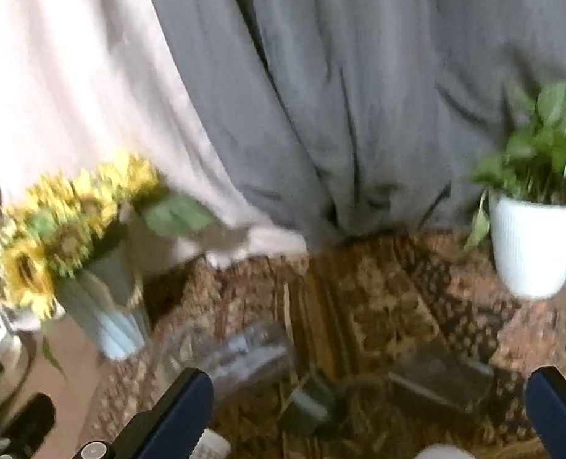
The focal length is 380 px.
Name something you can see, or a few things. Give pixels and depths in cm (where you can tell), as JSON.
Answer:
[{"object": "glass block", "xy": [442, 380]}, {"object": "clear plastic bottle", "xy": [249, 352]}, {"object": "white plant pot", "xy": [539, 241], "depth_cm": 37.0}, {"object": "small dark box", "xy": [313, 405], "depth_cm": 31.8}]

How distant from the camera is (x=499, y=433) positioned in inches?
10.94

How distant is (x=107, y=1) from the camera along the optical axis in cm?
42.7

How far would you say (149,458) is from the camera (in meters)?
0.072

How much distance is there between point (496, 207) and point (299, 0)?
1.147ft

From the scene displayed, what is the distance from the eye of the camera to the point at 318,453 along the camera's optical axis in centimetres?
32.1

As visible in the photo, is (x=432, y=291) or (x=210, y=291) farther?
(x=210, y=291)

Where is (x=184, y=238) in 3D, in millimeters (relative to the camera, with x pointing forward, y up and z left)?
(591, -13, 157)

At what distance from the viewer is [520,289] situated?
429 millimetres

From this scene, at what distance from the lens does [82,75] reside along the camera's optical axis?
468 mm

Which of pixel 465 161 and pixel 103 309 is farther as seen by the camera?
pixel 465 161

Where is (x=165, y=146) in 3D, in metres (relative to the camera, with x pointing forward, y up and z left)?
(0.515, 0.117, 0.171)

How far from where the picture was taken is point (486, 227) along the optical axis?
0.399 m

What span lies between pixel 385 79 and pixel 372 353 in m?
0.322

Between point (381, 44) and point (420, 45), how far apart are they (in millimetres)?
48

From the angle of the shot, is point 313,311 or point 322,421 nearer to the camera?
point 322,421

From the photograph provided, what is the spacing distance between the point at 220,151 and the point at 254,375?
35.1cm

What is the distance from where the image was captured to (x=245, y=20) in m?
0.430
